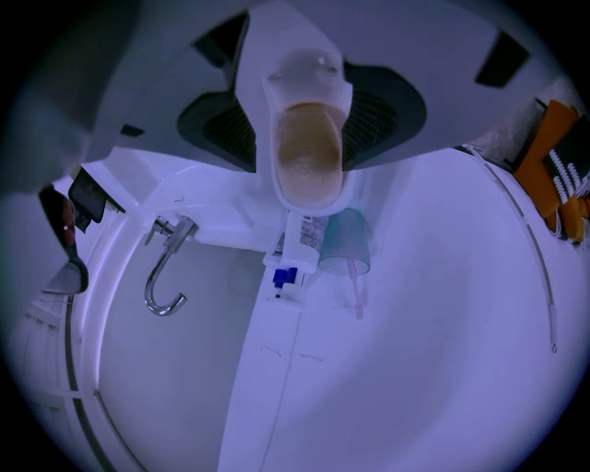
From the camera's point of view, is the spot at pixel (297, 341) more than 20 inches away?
no
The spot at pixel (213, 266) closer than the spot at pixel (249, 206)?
no
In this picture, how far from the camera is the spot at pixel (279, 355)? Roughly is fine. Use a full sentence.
The spot at pixel (279, 355) appears at a camera distance of 8 inches.
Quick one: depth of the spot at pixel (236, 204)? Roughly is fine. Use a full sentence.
The distance between the lens and the spot at pixel (236, 204) is 10 inches.
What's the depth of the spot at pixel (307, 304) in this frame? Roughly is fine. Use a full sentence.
Measured from the camera, the spot at pixel (307, 304) is 9 inches away.
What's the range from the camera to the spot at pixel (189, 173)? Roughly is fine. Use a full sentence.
From the viewpoint of this photo, the spot at pixel (189, 173) is 9 inches away.
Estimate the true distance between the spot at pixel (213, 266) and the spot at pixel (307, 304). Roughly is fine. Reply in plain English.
Straight-line distance, the spot at pixel (213, 266) to the spot at pixel (307, 304): 19 inches.
